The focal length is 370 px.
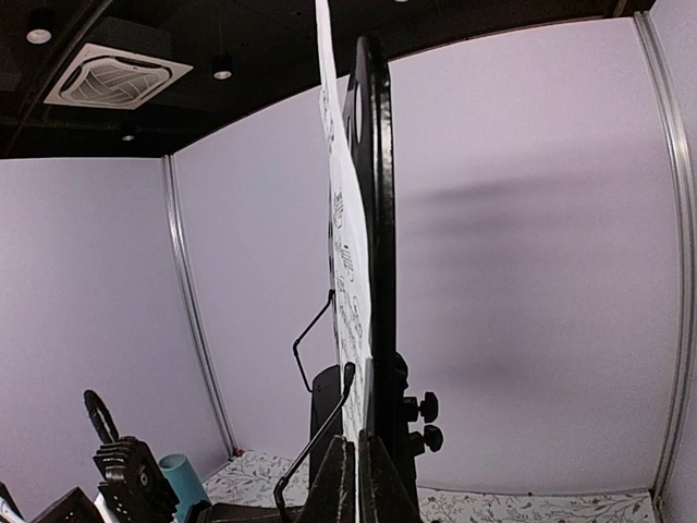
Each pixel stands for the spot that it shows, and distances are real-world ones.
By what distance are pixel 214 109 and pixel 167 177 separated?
3204 mm

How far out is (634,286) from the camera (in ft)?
1.691

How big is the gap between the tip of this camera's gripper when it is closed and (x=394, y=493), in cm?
3.0

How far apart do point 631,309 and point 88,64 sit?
2983 millimetres

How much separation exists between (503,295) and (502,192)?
7.29 inches

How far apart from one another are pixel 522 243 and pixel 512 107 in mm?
240

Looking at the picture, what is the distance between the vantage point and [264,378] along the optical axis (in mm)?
945

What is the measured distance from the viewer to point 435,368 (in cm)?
71.7

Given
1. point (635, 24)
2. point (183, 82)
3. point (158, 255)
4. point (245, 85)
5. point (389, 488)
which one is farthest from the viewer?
point (245, 85)

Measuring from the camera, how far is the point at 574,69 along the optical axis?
0.502 m

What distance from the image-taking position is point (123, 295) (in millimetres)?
840

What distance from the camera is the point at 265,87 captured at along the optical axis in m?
3.566

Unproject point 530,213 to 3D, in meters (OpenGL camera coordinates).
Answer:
(0.311, 0.080, -0.587)

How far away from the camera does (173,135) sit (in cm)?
381.0

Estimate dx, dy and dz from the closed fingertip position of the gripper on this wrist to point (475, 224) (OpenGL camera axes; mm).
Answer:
(221, 114, -545)

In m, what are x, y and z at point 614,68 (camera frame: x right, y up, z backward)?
(0.453, 0.328, -0.466)

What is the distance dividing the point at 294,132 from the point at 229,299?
468 millimetres

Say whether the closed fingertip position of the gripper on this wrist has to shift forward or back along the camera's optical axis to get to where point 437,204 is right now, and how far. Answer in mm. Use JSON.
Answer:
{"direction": "forward", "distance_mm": 571}

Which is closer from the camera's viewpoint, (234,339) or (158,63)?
(234,339)

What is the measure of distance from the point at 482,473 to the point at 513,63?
0.833m

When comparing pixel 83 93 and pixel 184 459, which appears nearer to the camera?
pixel 184 459

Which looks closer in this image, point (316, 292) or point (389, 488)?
point (389, 488)

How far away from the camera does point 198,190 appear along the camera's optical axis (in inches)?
37.35

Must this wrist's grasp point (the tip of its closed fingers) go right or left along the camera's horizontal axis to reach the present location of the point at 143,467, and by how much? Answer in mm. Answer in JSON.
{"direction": "left", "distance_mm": 112}

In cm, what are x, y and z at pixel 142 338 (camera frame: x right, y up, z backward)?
(-55.9, -21.1, -87.3)

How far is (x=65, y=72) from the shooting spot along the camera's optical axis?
1.803 metres

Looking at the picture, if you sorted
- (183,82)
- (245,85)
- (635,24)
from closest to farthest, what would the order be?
(635,24) < (183,82) < (245,85)
